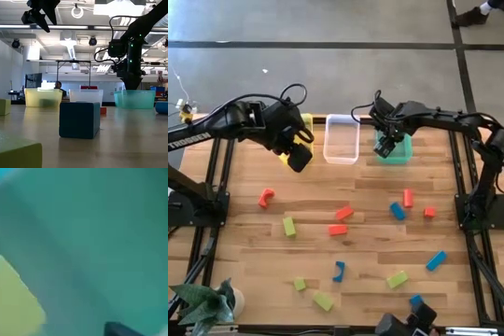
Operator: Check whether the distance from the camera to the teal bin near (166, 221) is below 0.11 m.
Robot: no
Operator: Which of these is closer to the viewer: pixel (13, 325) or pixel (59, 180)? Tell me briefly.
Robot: Pixel (13, 325) is closest.
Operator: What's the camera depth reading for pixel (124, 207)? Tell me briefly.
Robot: About 0.176 m.
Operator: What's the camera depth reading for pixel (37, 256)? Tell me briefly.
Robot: About 0.163 m from the camera.
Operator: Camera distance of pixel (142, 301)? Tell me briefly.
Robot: Its depth is about 0.186 m.
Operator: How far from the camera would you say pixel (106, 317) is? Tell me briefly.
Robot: It's 0.179 m away.
